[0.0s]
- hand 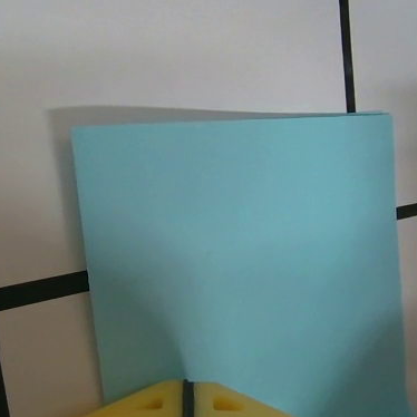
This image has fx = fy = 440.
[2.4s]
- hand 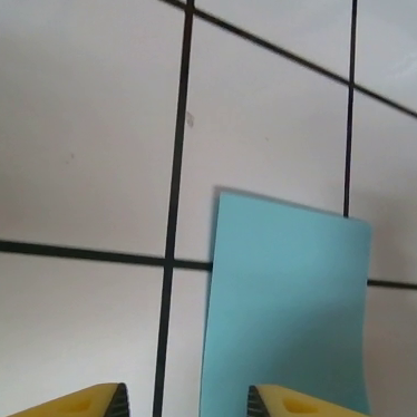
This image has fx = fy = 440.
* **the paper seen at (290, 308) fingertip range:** 4.5 inches
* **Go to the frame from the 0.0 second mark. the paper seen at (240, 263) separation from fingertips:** 1.3 inches
